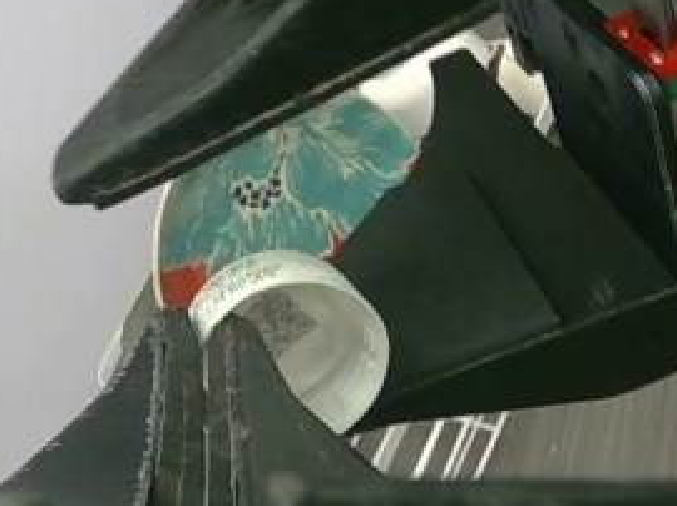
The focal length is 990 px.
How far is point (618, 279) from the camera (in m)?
0.162
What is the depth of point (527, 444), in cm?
57.5
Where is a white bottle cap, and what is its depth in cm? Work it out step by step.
Pixel: (327, 336)
Opposite edges: (219, 272), (381, 380)
Apparent span = √((381 − 219)² + (380 − 272)²) = 195 px
Physical span ≈ 3.1 cm
Distance from the camera = focal length × physical span / apparent span = 990 × 3.1 / 195 = 15.7 cm
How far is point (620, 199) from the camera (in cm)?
17.3
